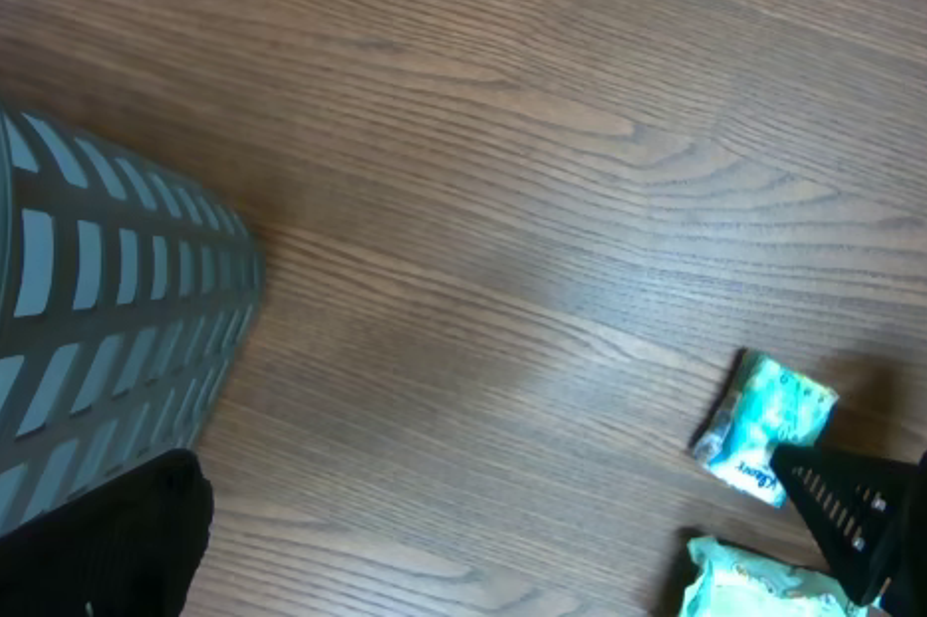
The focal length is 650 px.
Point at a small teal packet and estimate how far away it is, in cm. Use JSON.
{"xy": [773, 409], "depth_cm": 35.5}
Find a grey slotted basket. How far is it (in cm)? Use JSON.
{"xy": [130, 260], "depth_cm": 20.6}
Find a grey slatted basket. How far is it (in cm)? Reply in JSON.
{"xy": [76, 266], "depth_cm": 17.4}
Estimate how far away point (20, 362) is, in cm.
16.0
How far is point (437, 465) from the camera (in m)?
0.382
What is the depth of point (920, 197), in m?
0.391
